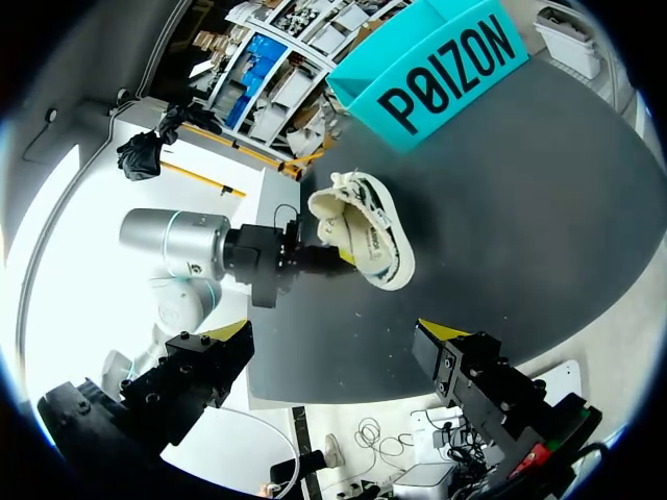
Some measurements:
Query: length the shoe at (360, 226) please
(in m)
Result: 0.178
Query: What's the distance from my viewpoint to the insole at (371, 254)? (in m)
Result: 0.331
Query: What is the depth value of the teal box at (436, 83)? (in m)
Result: 0.261
